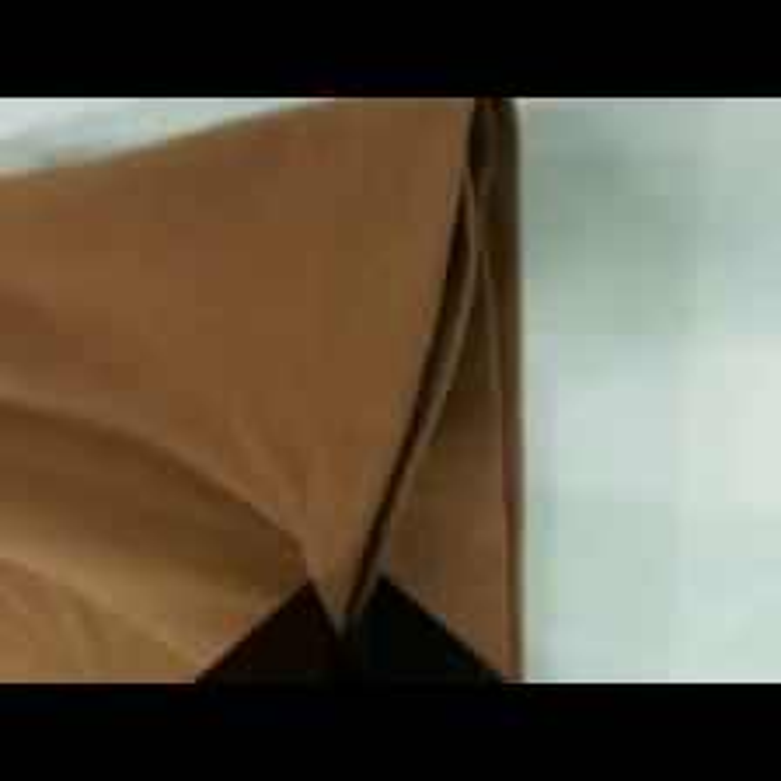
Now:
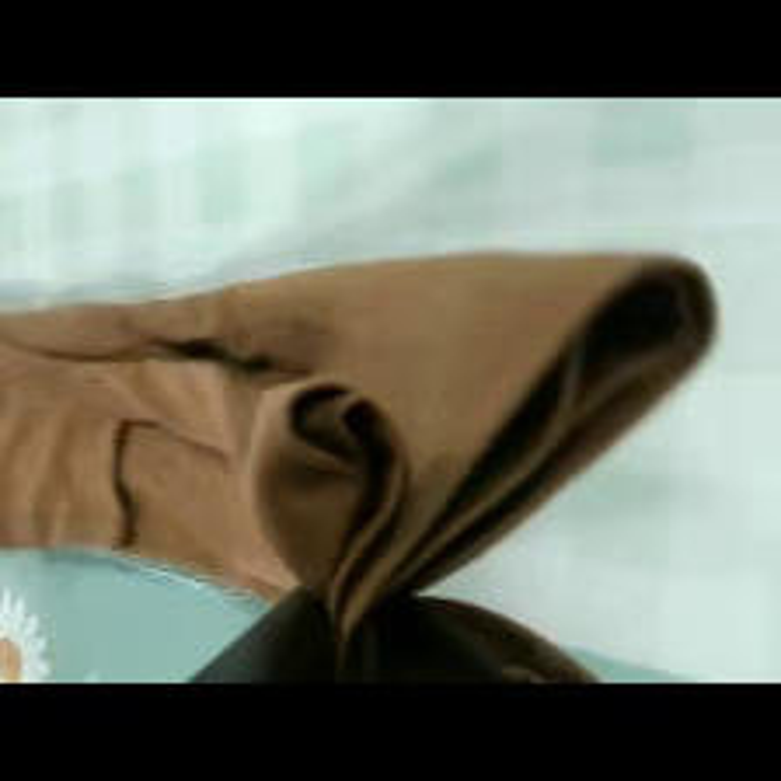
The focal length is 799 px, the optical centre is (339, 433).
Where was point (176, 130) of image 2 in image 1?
out of view
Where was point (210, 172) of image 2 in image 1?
out of view
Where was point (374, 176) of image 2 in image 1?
out of view
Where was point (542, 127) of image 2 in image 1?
out of view
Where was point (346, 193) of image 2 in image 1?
out of view
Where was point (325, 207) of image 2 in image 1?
out of view
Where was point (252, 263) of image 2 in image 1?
out of view
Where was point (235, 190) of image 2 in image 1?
out of view
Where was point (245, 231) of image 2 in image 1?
out of view
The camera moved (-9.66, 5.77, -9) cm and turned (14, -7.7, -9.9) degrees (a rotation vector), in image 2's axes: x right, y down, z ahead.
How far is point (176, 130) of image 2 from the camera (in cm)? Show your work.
In image 1: out of view, so can't triangulate
Depth ≈ 47.0 cm
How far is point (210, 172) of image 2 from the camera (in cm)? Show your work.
In image 1: out of view, so can't triangulate
Depth ≈ 45.6 cm
